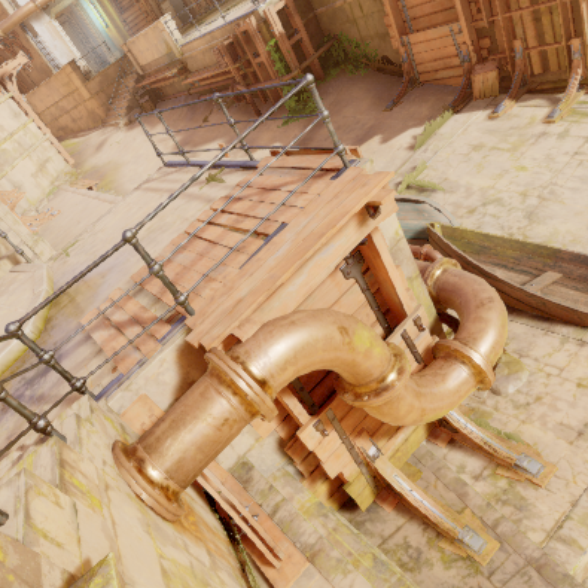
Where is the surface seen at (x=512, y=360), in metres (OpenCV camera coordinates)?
(2.81, 0.89, 6.38)

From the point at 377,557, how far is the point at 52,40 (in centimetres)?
3000

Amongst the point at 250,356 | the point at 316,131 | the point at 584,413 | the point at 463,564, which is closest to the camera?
the point at 250,356

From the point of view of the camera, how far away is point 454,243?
8.70m

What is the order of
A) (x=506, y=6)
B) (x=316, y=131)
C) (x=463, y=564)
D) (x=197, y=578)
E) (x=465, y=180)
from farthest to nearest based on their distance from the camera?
(x=316, y=131)
(x=506, y=6)
(x=465, y=180)
(x=463, y=564)
(x=197, y=578)

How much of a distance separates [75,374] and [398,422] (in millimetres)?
3259

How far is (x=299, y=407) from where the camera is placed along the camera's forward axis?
4775 millimetres

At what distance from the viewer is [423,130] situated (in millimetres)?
12768

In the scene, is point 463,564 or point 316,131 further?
point 316,131

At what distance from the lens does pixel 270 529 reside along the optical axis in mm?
4116

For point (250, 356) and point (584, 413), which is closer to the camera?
point (250, 356)

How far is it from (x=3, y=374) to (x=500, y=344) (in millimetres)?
5779

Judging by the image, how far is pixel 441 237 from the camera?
8.28 metres

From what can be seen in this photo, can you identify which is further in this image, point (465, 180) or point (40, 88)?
point (40, 88)

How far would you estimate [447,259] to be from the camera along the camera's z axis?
21.2 ft

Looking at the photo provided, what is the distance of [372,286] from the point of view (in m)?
5.33

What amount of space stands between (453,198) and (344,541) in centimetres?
812

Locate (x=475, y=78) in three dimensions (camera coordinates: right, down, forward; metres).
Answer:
(4.30, -5.15, 12.17)

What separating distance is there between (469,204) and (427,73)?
5.56 meters

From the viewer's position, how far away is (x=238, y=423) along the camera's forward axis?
11.4 ft

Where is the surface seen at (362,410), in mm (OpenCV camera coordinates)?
(730, 1290, 5237)

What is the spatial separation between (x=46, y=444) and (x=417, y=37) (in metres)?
13.9

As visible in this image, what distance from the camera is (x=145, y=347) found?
4206 mm
